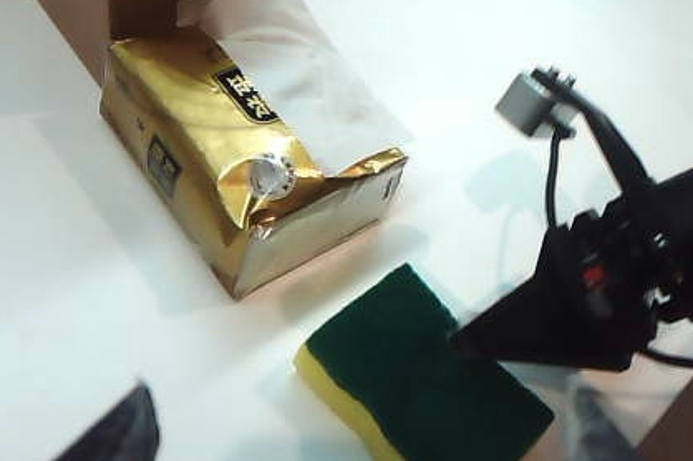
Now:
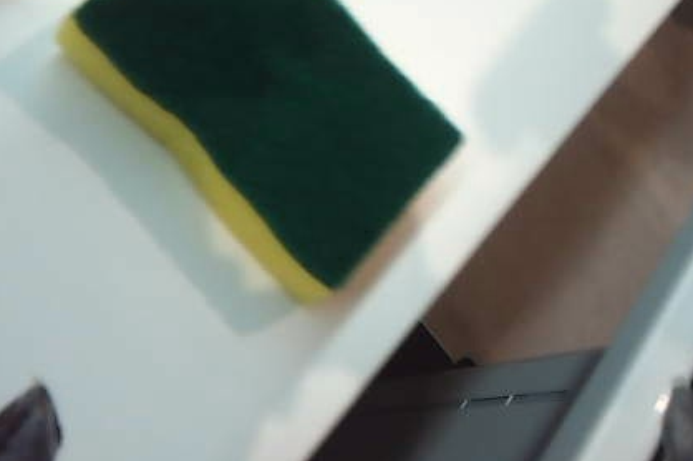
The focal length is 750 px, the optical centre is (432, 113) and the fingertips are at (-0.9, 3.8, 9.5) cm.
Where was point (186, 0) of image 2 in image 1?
[366, 329]
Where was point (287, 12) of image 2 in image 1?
[426, 333]
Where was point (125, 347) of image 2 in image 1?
out of view
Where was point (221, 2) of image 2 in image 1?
[386, 329]
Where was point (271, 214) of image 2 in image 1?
out of view
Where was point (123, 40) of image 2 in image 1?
[332, 357]
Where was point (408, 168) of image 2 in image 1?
[515, 436]
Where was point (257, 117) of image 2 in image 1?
[409, 402]
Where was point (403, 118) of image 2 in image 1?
[509, 401]
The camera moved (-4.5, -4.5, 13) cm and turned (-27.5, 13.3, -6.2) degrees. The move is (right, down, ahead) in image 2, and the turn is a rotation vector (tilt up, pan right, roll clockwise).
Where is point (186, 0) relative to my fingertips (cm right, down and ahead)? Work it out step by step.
Match in image 1: (366, 329)
Lens distortion: small
Corrected for the turn = (366, 329) rotated by (27.5, -13.3, 6.2) degrees = (179, -57)
Shift in y = -57 - 0 = -57 px
Pixels from centre = -57 - 113 = -170 px
Depth = (focal length * move down - pixels from centre * move ahead) / shift = (750 * (-4.5) - (-170) * 13) / (-57) = (-3375 - (-2210)) / (-57) = -1165 / (-57) = 20.4 cm
Right of the camera = (x - centre x) * depth / focal length = (186 - 432) * 20.4 / 750 = -6.7 cm
Down from the camera = (y - centre y) * depth / focal length = (0 - 113) * 20.4 / 750 = -3.1 cm
Offset = (right, down, depth) - fingertips = (-6.7, -3.1, 20.4) - (-0.9, 3.8, 9.5) = (-5.8, -6.9, 10.9) cm
Between the fingers? no
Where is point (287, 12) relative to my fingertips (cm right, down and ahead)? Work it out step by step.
Match in image 1: (426, 333)
Lens distortion: small
Corrected for the turn = (426, 333) rotated by (27.5, -13.3, 6.2) degrees = (243, -47)
Shift in y = -47 - 12 = -59 px
Pixels from centre = -47 - 113 = -160 px
Depth = (focal length * move down - pixels from centre * move ahead) / shift = (750 * (-4.5) - (-160) * 13) / (-59) = (-3375 - (-2080)) / (-59) = -1295 / (-59) = 21.9 cm
Right of the camera = (x - centre x) * depth / focal length = (287 - 432) * 21.9 / 750 = -4.2 cm
Down from the camera = (y - centre y) * depth / focal length = (12 - 113) * 21.9 / 750 = -2.9 cm
Offset = (right, down, depth) - fingertips = (-4.2, -2.9, 21.9) - (-0.9, 3.8, 9.5) = (-3.3, -6.7, 12.4) cm
Between the fingers? no
